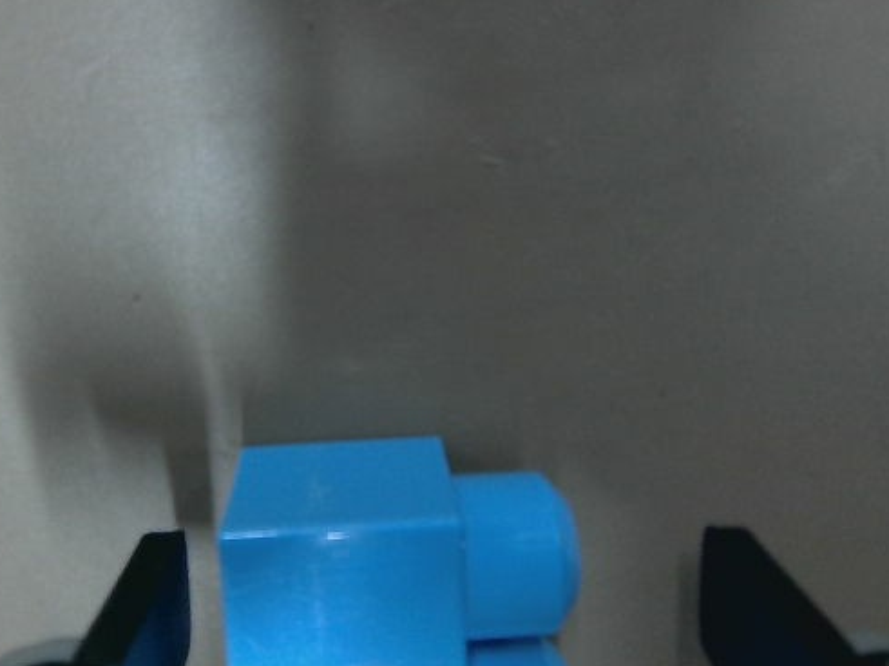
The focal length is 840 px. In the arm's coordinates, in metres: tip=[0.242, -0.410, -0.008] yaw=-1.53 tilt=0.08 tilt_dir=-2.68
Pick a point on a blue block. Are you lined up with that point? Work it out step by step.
Blue block: at (368, 558)
Going straight down, the gripper lands at: (448, 541)
Offset right in the image ≈ -0.014 m
Offset up in the image ≈ 0.015 m, after correcting for the viewing angle (in raw pixels, the point is below the landing spot)
Image right, in the arm's axes = (cos(yaw), sin(yaw)) = (cos(-1.53), sin(-1.53)) = (0.041, -0.999)
Image up, in the arm's axes = (-sin(yaw), cos(yaw)) = (0.999, 0.041)
Move = offset right * image right + offset up * image up = -0.014 * (0.041, -0.999) + 0.015 * (0.999, 0.041) = (0.014, 0.015) m
Goal = tip + move = (0.242, -0.410) + (0.014, 0.015) = (0.256, -0.395) m
Length of the move = sqrt(0.014^2 + 0.015^2) = 0.021 m
Lined up (within 0.02 m)? 0.021 >= 0.02, so no
